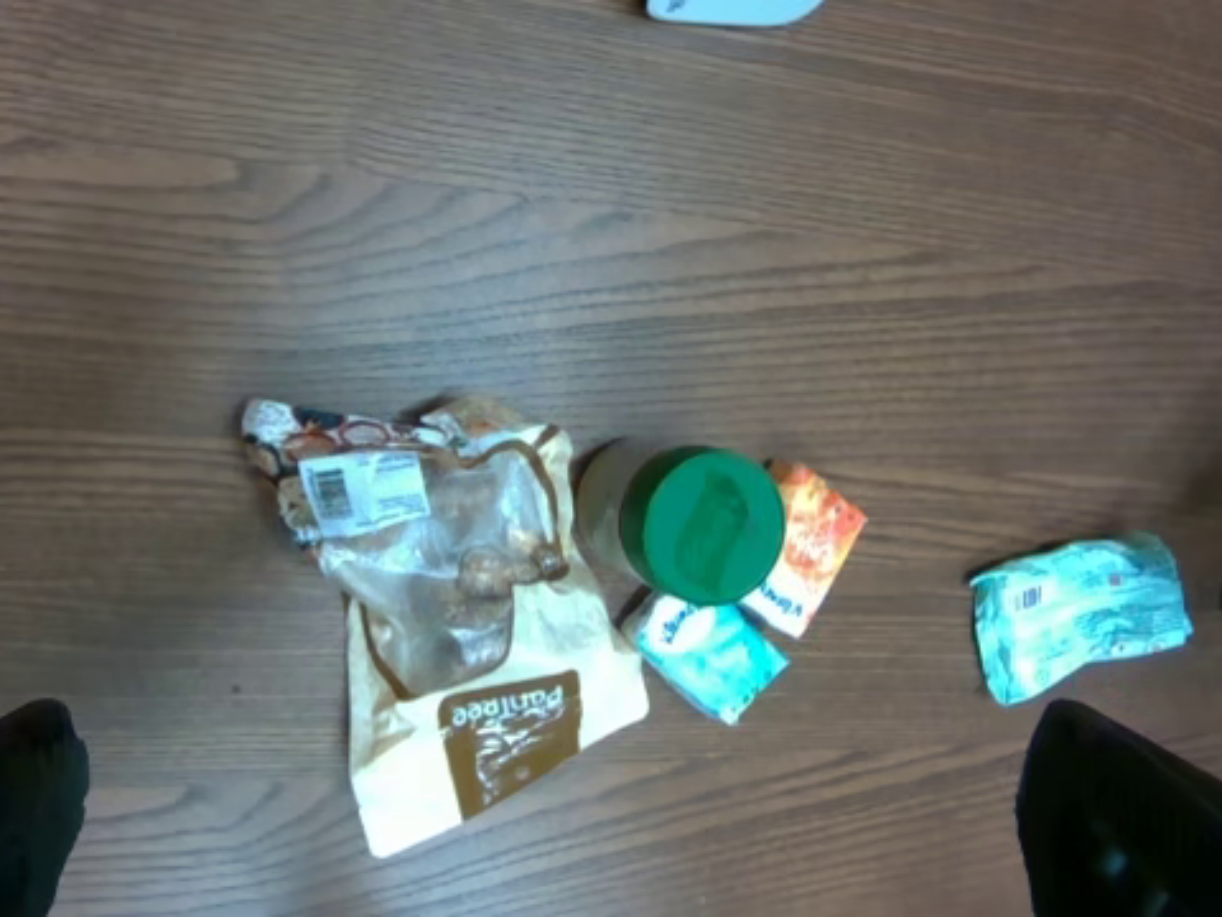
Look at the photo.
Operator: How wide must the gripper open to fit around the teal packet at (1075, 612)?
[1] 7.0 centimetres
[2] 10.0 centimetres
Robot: [1]
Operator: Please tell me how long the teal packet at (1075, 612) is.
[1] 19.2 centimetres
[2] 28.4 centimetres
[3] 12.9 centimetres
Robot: [3]
